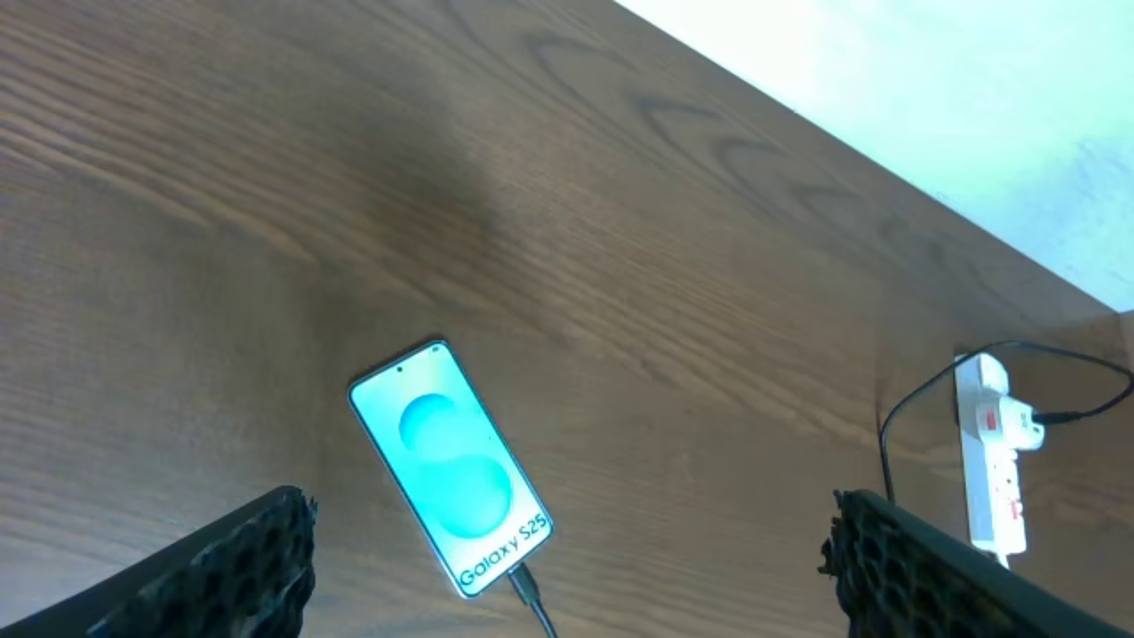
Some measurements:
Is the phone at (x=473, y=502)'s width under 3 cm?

no

